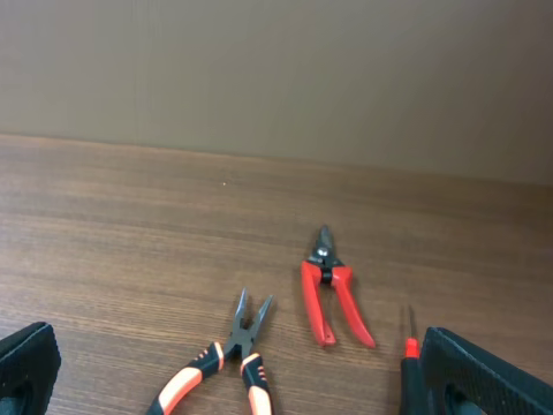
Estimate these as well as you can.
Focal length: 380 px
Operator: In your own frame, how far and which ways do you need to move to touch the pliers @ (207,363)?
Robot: The fingertips need to go 23 millimeters left, 146 millimeters down and 128 millimeters forward.
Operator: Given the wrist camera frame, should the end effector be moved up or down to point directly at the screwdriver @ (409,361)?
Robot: The answer is down.
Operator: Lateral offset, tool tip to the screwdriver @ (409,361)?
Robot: Close to 130 millimeters right.
